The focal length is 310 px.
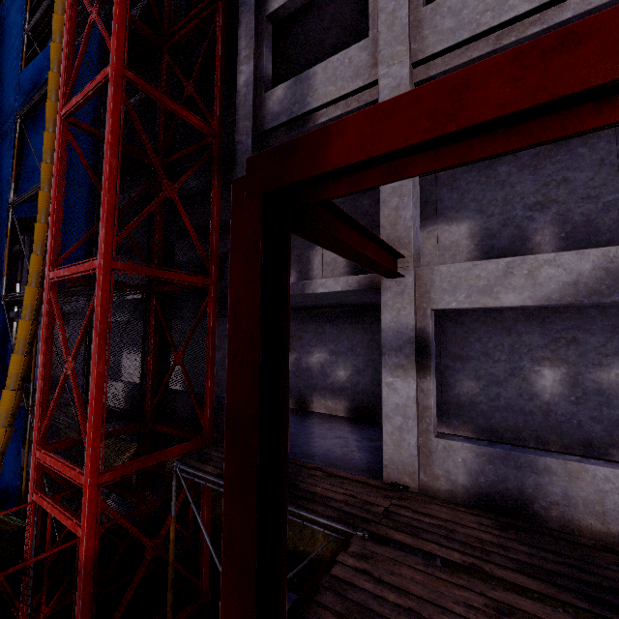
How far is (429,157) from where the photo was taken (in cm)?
203

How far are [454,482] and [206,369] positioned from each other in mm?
5809

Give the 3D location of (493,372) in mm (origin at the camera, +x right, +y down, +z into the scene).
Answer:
(4939, 1698, 8297)

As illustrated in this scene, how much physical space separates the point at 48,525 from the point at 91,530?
2532 mm

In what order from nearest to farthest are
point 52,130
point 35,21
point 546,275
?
point 546,275
point 52,130
point 35,21

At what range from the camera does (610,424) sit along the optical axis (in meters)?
7.01

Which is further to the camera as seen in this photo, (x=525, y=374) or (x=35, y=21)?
(x=35, y=21)

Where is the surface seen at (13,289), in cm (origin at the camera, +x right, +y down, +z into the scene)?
(-1812, -121, 1892)

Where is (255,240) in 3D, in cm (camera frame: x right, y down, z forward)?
(-40, -52, 233)

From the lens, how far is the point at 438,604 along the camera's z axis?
9.55ft

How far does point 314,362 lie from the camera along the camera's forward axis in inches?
446

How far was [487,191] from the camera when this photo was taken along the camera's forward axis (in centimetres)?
868

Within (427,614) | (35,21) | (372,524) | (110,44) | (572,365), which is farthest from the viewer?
(35,21)

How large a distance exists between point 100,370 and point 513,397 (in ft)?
31.2

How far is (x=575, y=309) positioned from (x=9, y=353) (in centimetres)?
1925

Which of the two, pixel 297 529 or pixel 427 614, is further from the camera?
pixel 297 529

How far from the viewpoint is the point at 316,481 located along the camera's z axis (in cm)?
529

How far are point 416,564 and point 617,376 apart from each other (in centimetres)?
694

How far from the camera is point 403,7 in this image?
5.99 metres

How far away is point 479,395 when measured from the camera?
8438 mm

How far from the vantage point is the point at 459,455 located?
199 inches

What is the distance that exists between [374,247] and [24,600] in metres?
10.3

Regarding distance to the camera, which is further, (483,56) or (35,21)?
(35,21)
